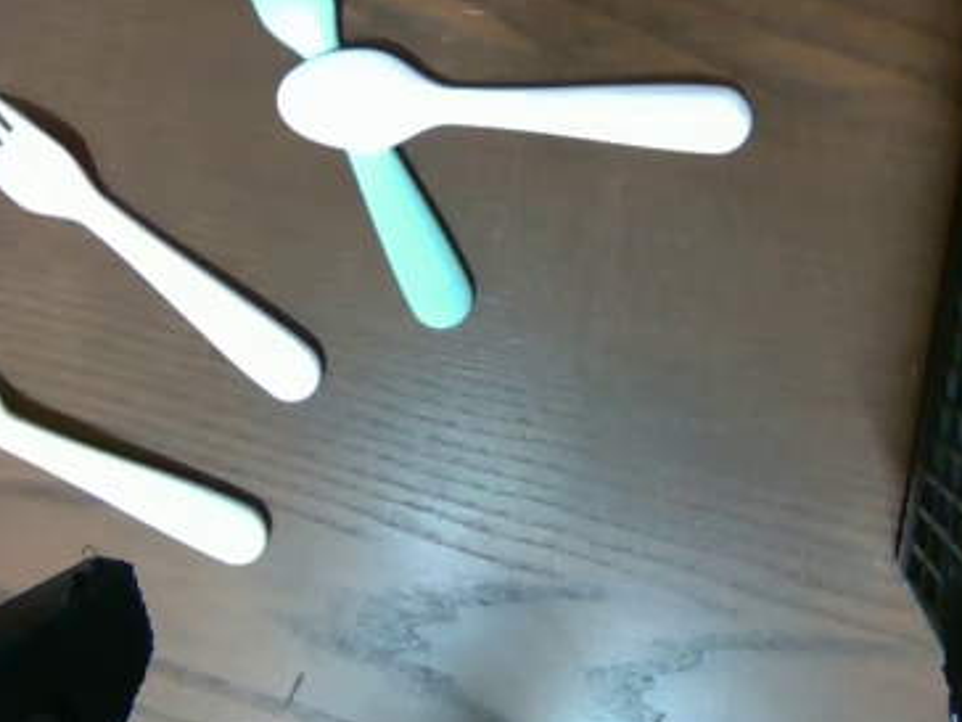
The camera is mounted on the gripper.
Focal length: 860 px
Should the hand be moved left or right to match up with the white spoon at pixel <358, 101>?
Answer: left
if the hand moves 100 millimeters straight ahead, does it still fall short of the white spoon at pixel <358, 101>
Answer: yes
